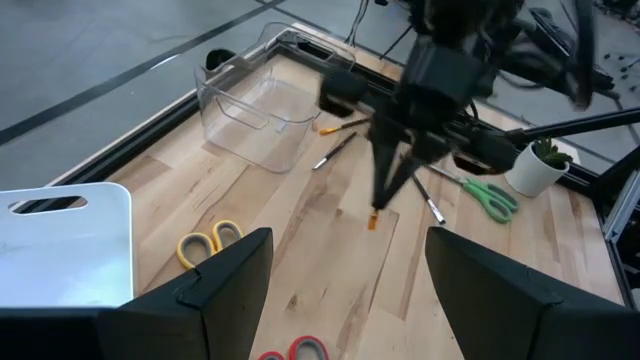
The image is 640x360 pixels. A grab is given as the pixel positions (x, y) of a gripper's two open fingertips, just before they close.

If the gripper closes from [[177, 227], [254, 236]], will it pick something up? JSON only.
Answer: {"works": true}

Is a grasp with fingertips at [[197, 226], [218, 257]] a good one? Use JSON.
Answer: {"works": true}

